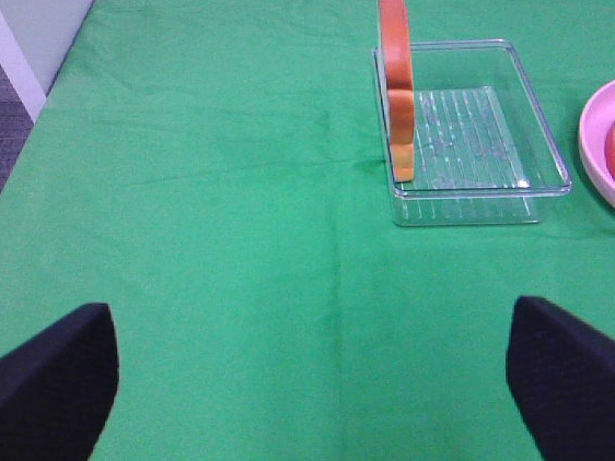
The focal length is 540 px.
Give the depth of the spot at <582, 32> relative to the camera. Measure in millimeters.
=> About 594 mm
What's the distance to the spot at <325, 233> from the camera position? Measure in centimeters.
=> About 44.4 cm
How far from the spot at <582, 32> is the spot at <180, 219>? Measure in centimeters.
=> About 48.5 cm
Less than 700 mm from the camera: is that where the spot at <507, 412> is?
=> Yes
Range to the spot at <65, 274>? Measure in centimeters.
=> About 43.1 cm
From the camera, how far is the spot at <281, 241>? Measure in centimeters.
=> About 44.1 cm
